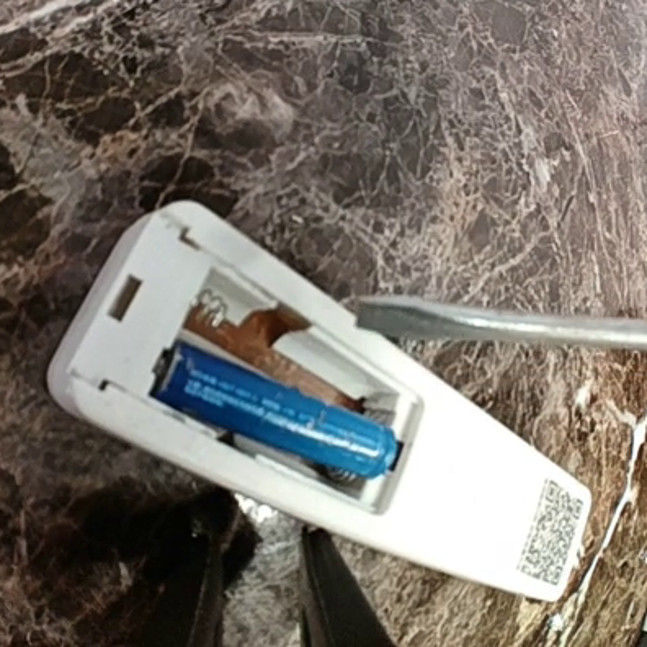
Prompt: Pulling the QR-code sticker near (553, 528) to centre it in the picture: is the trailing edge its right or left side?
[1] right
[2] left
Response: 1

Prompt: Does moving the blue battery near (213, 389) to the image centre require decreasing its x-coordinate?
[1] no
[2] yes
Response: 1

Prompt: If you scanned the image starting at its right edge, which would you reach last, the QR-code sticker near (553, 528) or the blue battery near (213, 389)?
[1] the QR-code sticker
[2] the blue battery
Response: 2

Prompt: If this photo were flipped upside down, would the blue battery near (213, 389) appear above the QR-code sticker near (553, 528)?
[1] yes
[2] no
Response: 2

